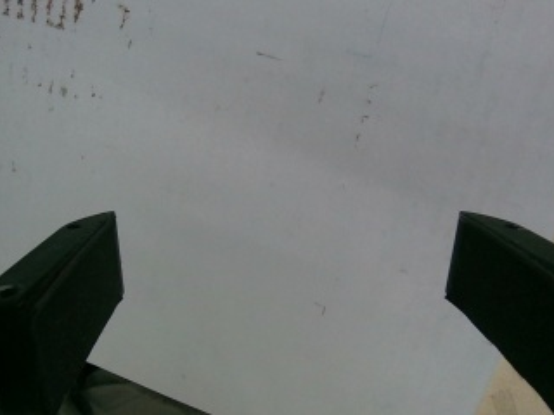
Camera-to-spot at pixel (191, 239) range, in metres? -> 0.243
What distance separates the spot at pixel (238, 230) from the camera, in metres? -> 0.238
distance camera the spot at pixel (423, 381)
Give it in metres. -> 0.233
Estimate the distance from the camera to the spot at pixel (77, 163). Give it in metres. -> 0.248
depth from camera for the spot at pixel (385, 106)
Give it in metres. -> 0.217
Range to the spot at pixel (317, 163), in metres? -> 0.226
Estimate how far from the lens the spot at pixel (89, 161) is. Give it in metres. -> 0.246
